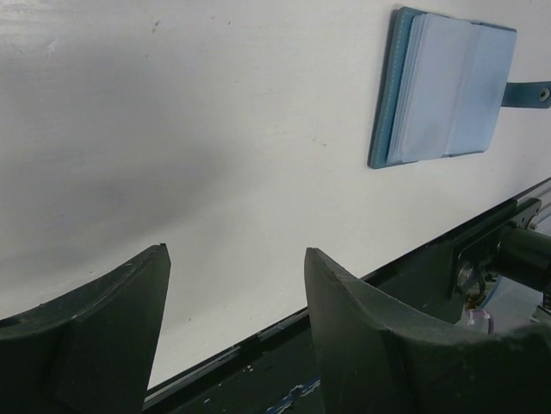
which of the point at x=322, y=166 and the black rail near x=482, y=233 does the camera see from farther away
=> black rail near x=482, y=233
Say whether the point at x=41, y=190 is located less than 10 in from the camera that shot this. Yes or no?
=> yes
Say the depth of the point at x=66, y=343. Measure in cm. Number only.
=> 6.4
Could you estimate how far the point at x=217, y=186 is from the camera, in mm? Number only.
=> 199
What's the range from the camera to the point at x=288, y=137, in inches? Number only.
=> 8.7
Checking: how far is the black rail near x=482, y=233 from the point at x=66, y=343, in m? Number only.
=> 0.459
